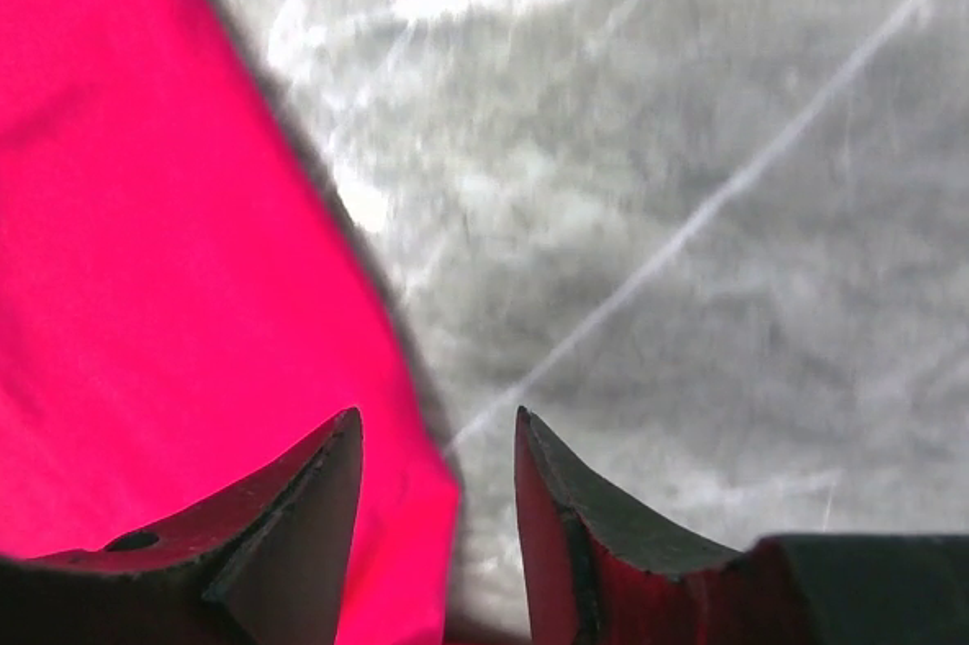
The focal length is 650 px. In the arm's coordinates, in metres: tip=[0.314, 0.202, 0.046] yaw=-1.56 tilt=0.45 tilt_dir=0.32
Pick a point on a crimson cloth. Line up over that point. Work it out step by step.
Crimson cloth: pixel (153, 308)
Where the gripper would land: (458, 360)
Gap right in the image ≈ -0.086 m
Gap up in the image ≈ 0.013 m
Image right, in the arm's axes = (cos(yaw), sin(yaw)) = (cos(-1.56), sin(-1.56)) = (0.011, -1.000)
Image up, in the arm's axes = (-sin(yaw), cos(yaw)) = (1.000, 0.011)
Move = gap right · image right + gap up · image up = -0.086 · (0.011, -1.000) + 0.013 · (1.000, 0.011) = (0.012, 0.086) m
Goal = tip + move = (0.314, 0.202) + (0.012, 0.086) = (0.326, 0.288) m
Distance to move = √(0.012² + 0.086²) = 0.087 m
Lined up to begin with (within 0.02 m)? 0.087 ≥ 0.02, so no
